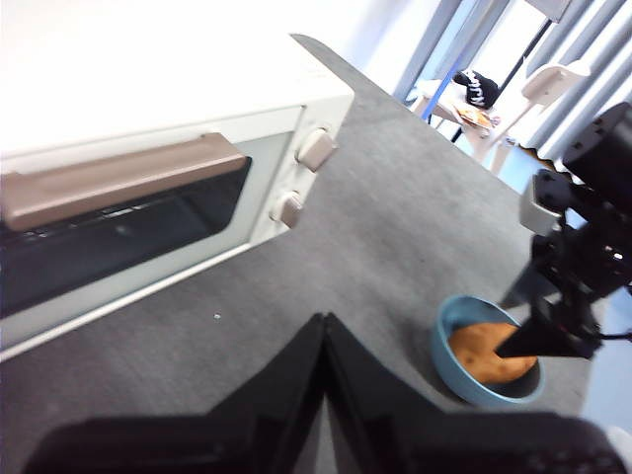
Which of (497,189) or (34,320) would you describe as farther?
(497,189)

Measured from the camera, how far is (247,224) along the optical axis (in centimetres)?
42.5

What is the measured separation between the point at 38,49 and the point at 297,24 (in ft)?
2.543

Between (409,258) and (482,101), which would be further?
(482,101)

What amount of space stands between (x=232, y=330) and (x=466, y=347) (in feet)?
0.769

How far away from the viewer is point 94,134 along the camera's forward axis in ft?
0.769

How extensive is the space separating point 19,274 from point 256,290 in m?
0.230

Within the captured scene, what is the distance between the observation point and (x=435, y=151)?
854 mm

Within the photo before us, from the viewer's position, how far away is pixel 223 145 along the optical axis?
290 mm

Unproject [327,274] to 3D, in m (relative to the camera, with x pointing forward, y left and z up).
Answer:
(0.524, -0.005, -0.043)

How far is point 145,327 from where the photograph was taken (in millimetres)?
394

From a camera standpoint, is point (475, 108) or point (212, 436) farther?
point (475, 108)

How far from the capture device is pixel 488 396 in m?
0.429

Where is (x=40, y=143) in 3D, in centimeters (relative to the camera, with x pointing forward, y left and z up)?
(21.7, 13.6, 4.5)

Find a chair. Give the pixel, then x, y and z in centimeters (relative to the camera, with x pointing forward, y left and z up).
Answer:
(538, 89), at (163.8, -78.2, 53.9)

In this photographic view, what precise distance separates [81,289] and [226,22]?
0.821ft

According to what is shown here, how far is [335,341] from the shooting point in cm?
10.9

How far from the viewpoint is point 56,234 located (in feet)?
0.881
